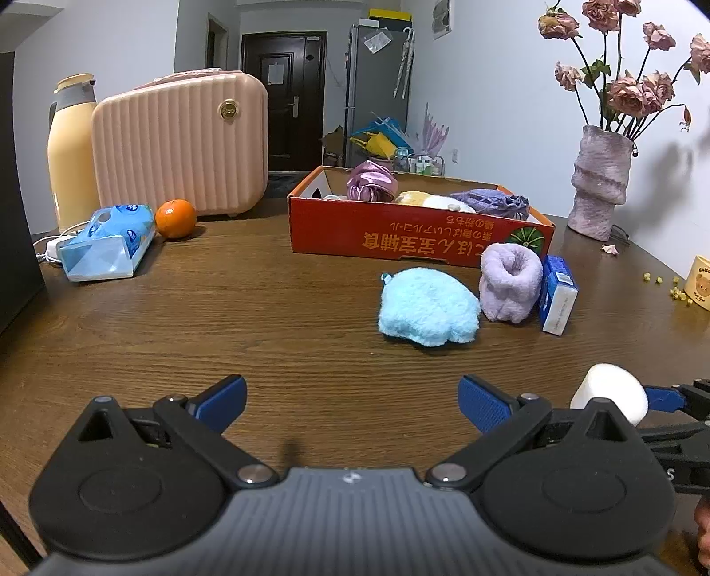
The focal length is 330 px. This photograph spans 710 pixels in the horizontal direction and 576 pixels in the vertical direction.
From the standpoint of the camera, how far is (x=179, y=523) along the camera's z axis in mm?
41

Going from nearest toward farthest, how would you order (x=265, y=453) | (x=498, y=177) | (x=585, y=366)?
(x=265, y=453) < (x=585, y=366) < (x=498, y=177)

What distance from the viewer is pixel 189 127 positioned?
1.326ft

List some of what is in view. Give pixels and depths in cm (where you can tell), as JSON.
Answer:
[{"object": "ribbed pink hard-shell case", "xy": [177, 142], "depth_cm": 41.1}, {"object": "mottled lilac vase", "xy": [599, 181], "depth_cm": 50.6}, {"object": "brown wood-grain desk", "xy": [222, 310], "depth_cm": 28.6}, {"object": "cream thermos jug", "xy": [71, 150]}, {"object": "blue tissue pack", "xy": [106, 242], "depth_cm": 29.8}, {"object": "orange", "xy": [175, 218], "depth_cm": 40.6}]

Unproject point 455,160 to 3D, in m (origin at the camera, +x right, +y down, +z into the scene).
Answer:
(0.607, -0.811, 1.799)

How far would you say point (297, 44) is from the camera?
3.548 metres

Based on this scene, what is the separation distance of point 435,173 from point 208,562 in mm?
2145

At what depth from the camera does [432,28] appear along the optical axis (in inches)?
71.74

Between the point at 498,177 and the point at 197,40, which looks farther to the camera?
the point at 197,40

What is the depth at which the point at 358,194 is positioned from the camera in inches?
15.28

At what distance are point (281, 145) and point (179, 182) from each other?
442.4 centimetres

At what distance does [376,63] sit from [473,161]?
1665 millimetres

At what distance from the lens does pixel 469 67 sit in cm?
144.7

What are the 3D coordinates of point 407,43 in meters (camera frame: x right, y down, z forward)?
(0.481, -2.257, 2.304)

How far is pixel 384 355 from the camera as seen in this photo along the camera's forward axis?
25.0 cm

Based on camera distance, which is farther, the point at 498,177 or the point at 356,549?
the point at 498,177

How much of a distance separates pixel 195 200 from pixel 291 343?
34.6 cm

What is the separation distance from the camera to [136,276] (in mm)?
332
